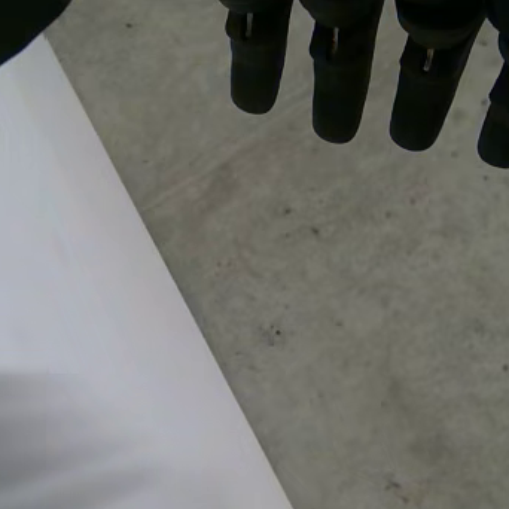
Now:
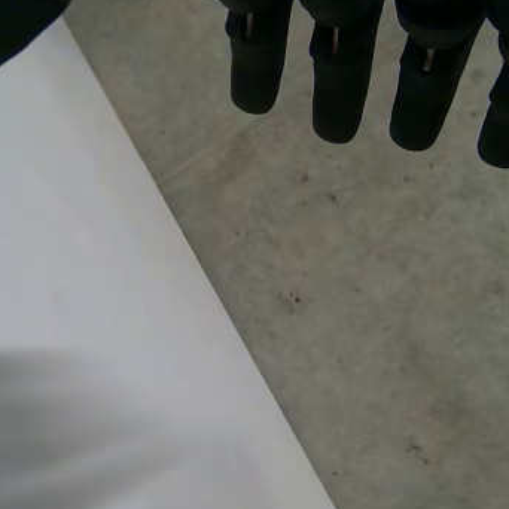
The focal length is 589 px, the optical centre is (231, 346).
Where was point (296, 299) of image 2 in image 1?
[277, 332]
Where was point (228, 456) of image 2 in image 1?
[201, 497]
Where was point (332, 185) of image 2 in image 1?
[315, 218]
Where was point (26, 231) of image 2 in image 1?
out of view
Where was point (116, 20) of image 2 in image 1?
[103, 48]
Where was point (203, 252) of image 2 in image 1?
[184, 282]
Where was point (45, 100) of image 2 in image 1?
[25, 129]
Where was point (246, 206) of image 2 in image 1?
[228, 237]
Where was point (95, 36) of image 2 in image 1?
[81, 63]
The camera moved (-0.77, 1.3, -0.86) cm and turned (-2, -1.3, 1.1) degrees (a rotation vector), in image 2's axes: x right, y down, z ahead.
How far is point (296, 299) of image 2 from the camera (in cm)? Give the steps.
In image 1: (277, 332)
Lens distortion: small
Without the rotation = (277, 332) rotated by (2, 1.3, -1.1) degrees = (290, 310)
Disparity in y = 310 - 299 = 11 px
Pixels from centre = 310 - 346 = -36 px
Depth = (focal length * move down - pixels from centre * move ahead) / disparity = (589 * 1.3 - (-36) * (-0.86)) / 11 = (765.7 - 30.96) / 11 = 734.74 / 11 = 66.8 cm
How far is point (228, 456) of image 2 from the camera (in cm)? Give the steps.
In image 1: (201, 497)
Lens distortion: small
Without the rotation = (201, 497) rotated by (2, 1.3, -1.1) degrees = (217, 476)
Disparity in y = 476 - 456 = 20 px
Pixels from centre = 476 - 346 = 130 px
Depth = (focal length * move down - pixels from centre * move ahead) / disparity = (589 * 1.3 - 130 * (-0.86)) / 20 = (765.7 - (-111.8)) / 20 = 877.5 / 20 = 43.9 cm
